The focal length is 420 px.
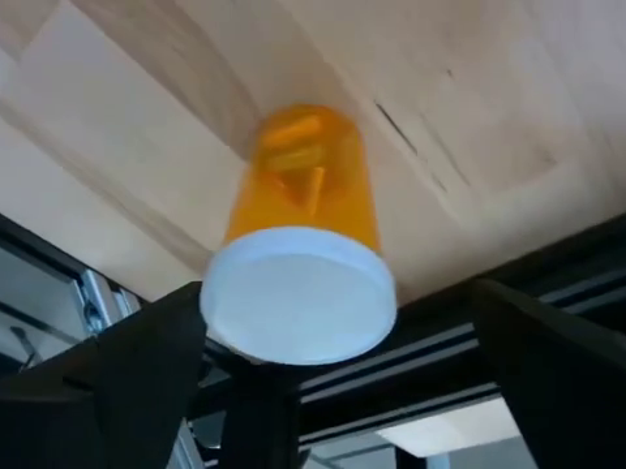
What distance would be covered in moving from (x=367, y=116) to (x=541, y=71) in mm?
53

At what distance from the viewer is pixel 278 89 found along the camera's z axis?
0.133 meters

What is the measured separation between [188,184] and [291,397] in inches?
5.58

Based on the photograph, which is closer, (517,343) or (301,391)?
(517,343)

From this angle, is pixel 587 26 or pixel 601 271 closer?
pixel 587 26

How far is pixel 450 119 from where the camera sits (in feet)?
0.448

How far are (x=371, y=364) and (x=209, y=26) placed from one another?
0.172 m

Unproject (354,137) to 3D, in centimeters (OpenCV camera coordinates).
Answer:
(1.3, -3.2, 13.7)

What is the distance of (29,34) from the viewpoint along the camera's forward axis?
12.5 cm

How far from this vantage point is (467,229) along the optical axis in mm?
171

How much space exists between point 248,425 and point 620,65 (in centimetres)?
22.4

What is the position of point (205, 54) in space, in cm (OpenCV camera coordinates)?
(-3.2, -5.4, 12.6)

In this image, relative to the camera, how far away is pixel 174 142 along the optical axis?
14.9cm

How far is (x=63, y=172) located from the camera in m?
0.162

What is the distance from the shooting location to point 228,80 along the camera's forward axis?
13.1 cm

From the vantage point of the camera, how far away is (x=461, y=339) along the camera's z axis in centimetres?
19.7

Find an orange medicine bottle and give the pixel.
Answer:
[301,171]

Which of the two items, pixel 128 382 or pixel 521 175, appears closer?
pixel 128 382
